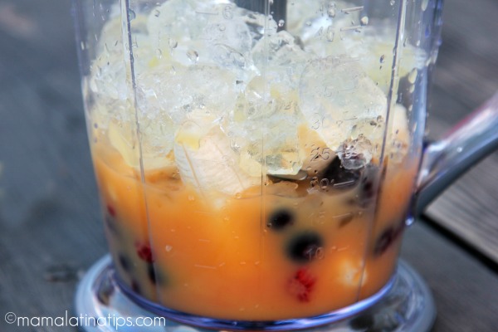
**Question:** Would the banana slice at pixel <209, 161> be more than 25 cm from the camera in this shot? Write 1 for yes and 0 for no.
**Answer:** 1

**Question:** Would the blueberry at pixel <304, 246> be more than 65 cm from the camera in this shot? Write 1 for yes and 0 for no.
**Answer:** 0

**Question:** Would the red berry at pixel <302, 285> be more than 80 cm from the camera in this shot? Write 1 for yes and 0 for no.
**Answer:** 0

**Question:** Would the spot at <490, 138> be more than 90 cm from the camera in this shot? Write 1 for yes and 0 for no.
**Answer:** 0

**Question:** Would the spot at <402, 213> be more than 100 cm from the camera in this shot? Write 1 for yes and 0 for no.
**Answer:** 0

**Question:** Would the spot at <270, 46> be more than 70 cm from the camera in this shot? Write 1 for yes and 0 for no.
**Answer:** 0

